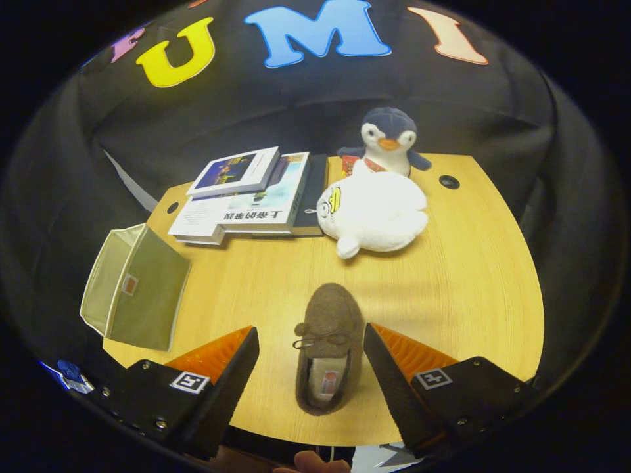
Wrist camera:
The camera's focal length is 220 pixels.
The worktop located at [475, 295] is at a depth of 0.273 m.
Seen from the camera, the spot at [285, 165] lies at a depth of 0.488 m.
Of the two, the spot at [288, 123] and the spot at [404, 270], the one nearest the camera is the spot at [404, 270].
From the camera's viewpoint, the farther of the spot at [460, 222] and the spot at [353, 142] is the spot at [353, 142].
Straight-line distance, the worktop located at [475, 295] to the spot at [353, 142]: 0.539 m.
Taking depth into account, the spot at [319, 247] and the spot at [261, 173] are 0.225 m apart.
